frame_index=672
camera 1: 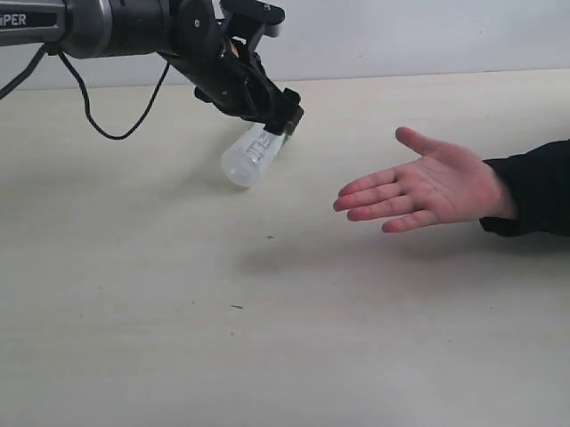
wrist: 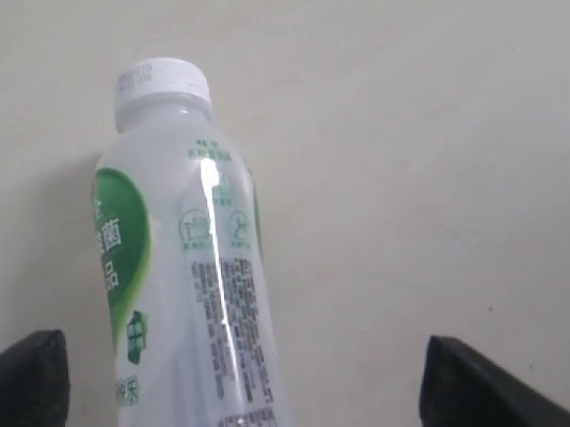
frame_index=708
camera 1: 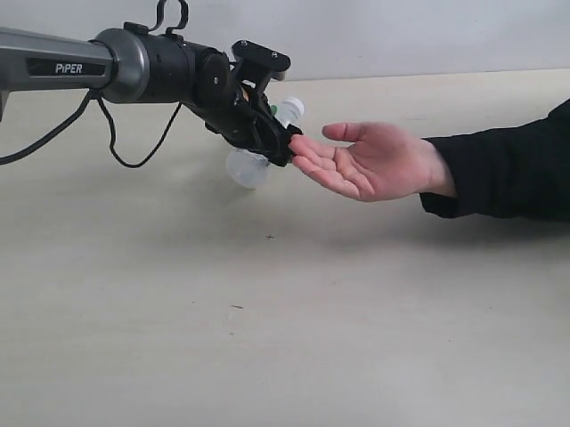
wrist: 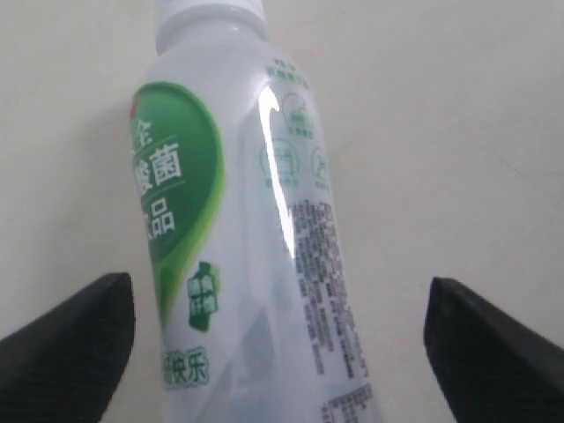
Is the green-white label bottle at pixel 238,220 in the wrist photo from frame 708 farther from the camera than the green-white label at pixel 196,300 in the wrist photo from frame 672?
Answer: No
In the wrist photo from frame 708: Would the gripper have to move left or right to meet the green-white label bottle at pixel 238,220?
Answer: Left
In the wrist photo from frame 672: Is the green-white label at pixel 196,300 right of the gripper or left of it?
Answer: Left
